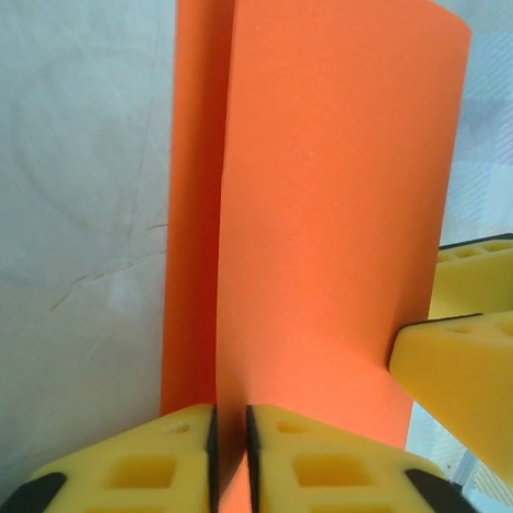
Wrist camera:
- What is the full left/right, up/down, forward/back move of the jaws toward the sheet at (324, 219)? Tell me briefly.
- 21 mm right, 38 mm up and 25 mm forward, gripper frame.
